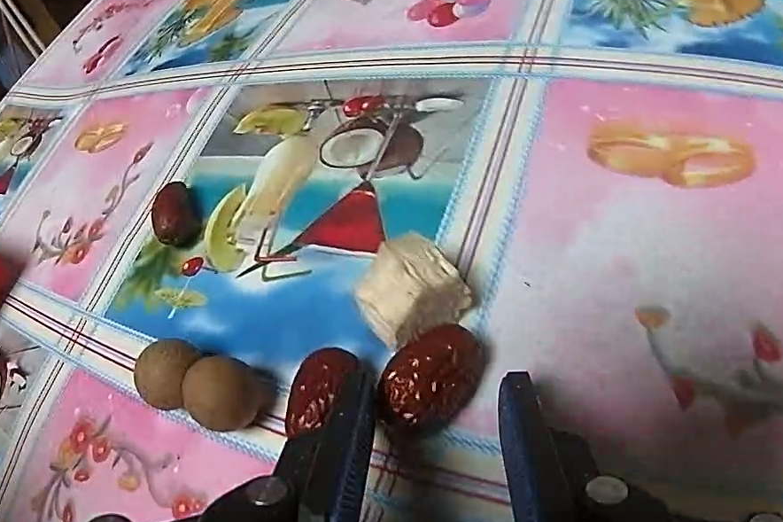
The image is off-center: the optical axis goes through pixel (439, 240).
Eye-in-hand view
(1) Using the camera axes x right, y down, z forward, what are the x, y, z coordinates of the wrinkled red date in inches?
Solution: (0.0, 1.2, 4.7)
